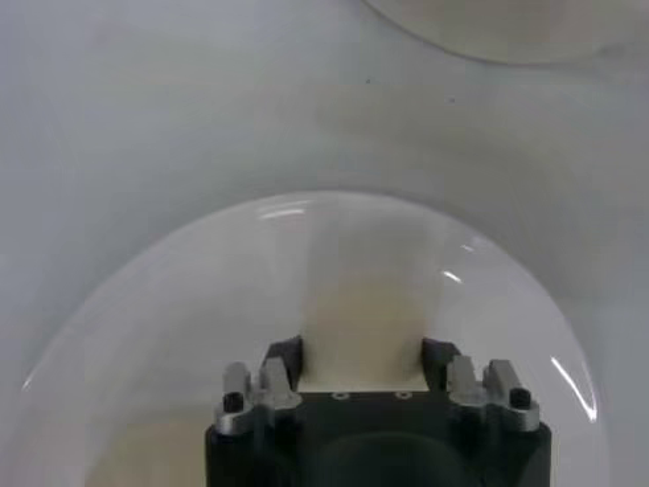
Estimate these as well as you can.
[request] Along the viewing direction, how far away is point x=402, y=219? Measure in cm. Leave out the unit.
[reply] 22.4
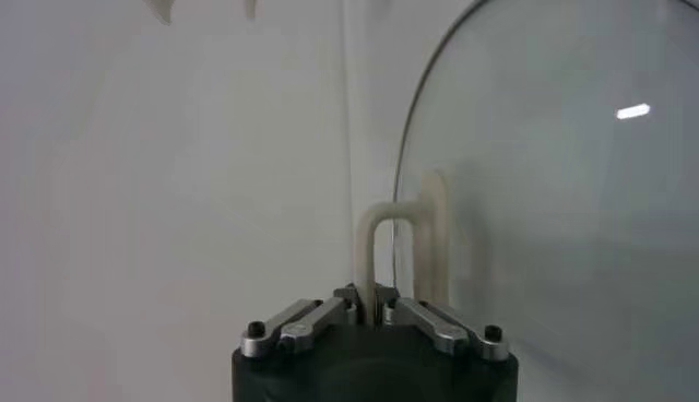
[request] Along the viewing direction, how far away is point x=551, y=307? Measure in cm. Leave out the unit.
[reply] 15.8
